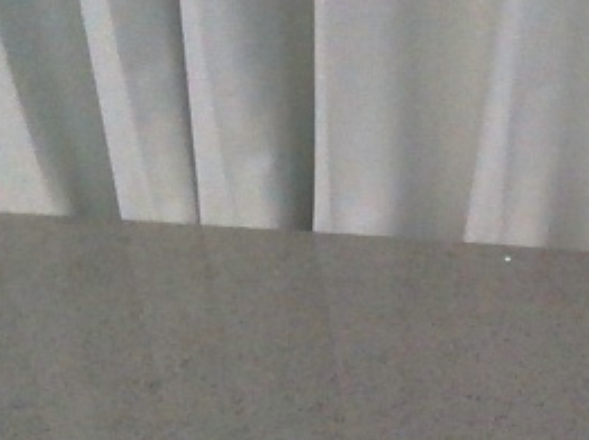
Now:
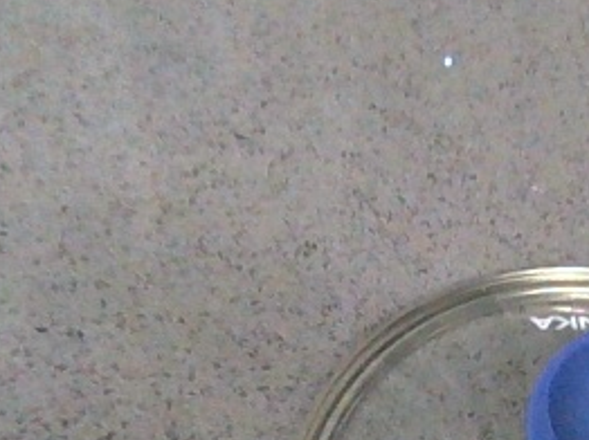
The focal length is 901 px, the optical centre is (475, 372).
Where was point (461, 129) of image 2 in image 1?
[375, 435]
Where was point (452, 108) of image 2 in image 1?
[367, 424]
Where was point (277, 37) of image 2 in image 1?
[249, 402]
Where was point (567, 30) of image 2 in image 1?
[430, 367]
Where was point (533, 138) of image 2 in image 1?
[420, 432]
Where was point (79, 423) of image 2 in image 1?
out of view
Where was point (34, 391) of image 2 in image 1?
out of view
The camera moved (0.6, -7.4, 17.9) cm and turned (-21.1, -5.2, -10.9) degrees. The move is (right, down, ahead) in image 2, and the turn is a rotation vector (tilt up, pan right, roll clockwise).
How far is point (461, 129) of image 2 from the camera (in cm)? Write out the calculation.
In image 1: (375, 435)
Lens distortion: small
With the camera's turn undone = (375, 435) rotated by (21.1, 5.2, 10.9) degrees = (477, 84)
Parallax in y = 84 - 129 = -45 px
Pixels from centre = 84 - 372 = -288 px
Depth = (focal length * move down - pixels from centre * move ahead) / parallax = (901 * (-7.4) - (-288) * 17.9) / (-45) = (-6667.4 - (-5155.2)) / (-45) = -1512.2 / (-45) = 33.6 cm
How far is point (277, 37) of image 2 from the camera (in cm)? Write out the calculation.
In image 1: (249, 402)
Lens distortion: small
With the camera's turn undone = (249, 402) rotated by (21.1, 5.2, 10.9) degrees = (354, 24)
Parallax in x = 354 - 277 = 77 px
Pixels from centre = 354 - 475 = -121 px
Depth = (focal length * move right - pixels from centre * move ahead) / parallax = (901 * 0.6 - (-121) * 17.9) / 77 = (540.6 - (-2165.9)) / 77 = 2706.5 / 77 = 35.1 cm
